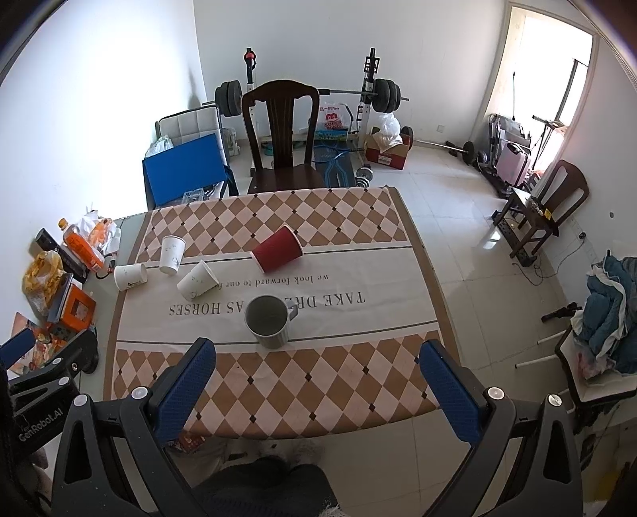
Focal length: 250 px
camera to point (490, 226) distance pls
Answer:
Depth: 1.79 metres.
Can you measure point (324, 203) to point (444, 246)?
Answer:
Close to 1.27 metres.
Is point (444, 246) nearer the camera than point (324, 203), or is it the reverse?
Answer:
Point (324, 203) is nearer.
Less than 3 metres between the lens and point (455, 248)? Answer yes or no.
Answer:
Yes.
